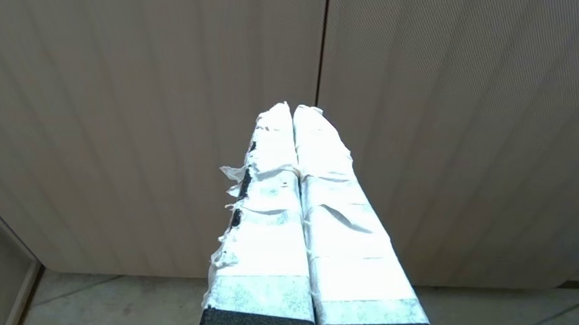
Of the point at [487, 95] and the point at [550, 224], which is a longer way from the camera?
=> point at [550, 224]
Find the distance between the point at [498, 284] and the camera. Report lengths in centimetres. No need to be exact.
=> 74
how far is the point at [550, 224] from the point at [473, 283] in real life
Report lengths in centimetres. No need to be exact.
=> 19
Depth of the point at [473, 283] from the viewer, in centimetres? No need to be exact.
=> 74
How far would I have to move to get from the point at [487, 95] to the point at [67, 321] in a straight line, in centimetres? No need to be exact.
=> 72
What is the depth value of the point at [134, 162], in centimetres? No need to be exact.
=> 48
